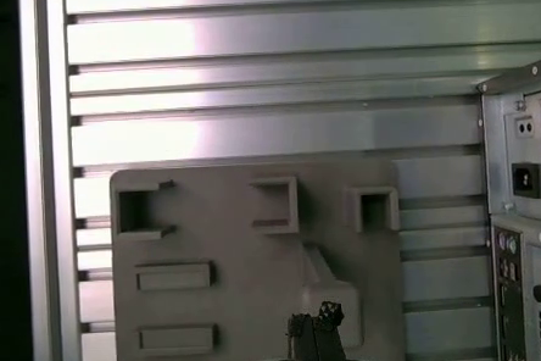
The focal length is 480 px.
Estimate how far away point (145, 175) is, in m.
0.36
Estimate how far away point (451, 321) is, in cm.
37.2
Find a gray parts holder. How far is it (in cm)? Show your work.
Position in the image: (224, 250)
Opposite edges: (114, 285), (399, 272)
Apparent size = sqrt((399 - 114)^2 + (285 - 272)^2) = 285 px
Actual size: about 21.6 cm
Distance from the camera = focal length * actual size / apparent size = 480 * 21.6 / 285 = 36.4 cm
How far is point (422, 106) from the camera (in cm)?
37.6
